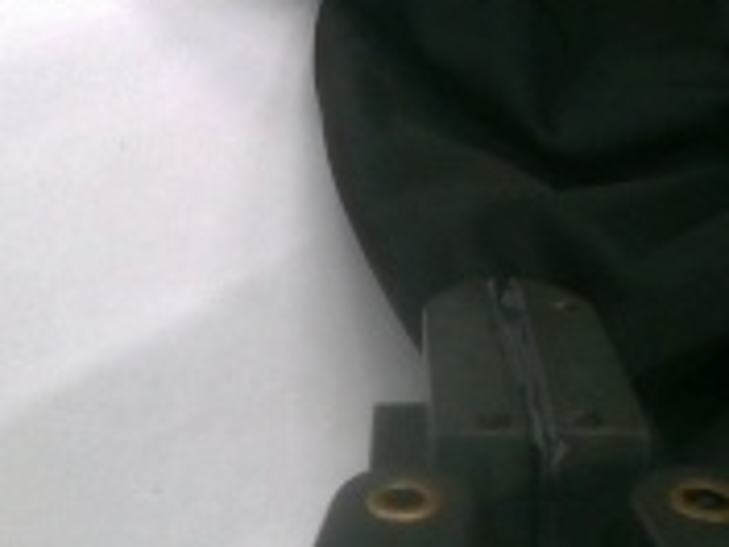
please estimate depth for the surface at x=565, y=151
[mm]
166 mm
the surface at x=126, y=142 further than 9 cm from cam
yes
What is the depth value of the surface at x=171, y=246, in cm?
15.3 cm
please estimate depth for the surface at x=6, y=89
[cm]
16.3 cm
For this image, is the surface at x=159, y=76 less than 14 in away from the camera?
yes
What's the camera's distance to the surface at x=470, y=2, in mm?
179 mm
